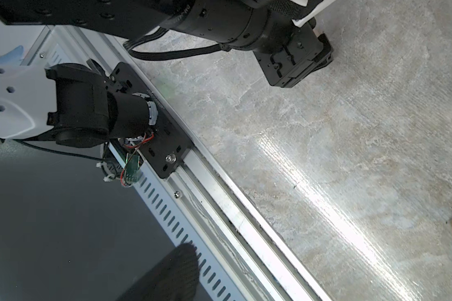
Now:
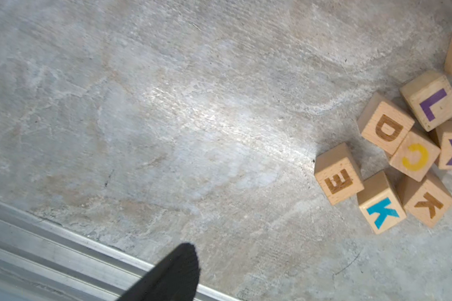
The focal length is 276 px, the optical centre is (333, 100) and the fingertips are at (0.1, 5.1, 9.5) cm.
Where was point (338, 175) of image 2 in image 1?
out of view
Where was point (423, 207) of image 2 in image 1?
out of view
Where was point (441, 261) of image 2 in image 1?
out of view
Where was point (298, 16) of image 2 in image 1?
out of view
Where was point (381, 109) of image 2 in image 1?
out of view
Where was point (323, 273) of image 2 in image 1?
out of view
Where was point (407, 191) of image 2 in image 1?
out of view
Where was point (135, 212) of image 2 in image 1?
[304, 214]
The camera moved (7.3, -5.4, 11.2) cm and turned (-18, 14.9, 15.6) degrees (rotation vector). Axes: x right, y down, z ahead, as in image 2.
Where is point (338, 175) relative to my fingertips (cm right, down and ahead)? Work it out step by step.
Match in image 1: out of view, so can't triangulate
Depth ≈ 21.3 cm
Right of the camera ≈ 0.3 cm
Down from the camera ≈ 5.4 cm
Offset = (right, down, depth) − fingertips = (0.3, 5.4, 21.3) − (0.1, 5.1, 9.5) = (0.2, 0.3, 11.8) cm
Would closing now pinch that exact spot? no
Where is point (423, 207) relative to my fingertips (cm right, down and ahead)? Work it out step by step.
Match in image 1: out of view, so can't triangulate
Depth ≈ 22.0 cm
Right of the camera ≈ 7.1 cm
Down from the camera ≈ 8.0 cm
Offset = (right, down, depth) − fingertips = (7.1, 8.0, 22.0) − (0.1, 5.1, 9.5) = (7.0, 2.9, 12.5) cm
Would closing now pinch that exact spot? no
